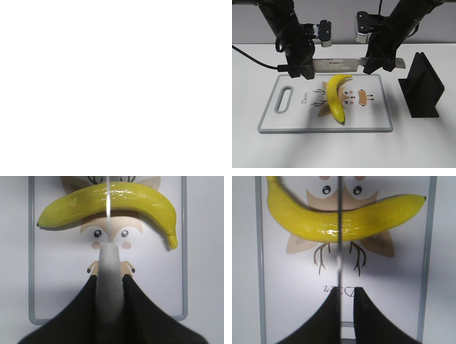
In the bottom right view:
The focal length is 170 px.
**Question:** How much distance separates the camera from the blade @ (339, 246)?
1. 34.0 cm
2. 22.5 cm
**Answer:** 2.

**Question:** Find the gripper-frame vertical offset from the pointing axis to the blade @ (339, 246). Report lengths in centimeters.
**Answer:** Up by 0.4 cm.

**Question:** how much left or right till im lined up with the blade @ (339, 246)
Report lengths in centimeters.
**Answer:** Left by 0.9 cm.

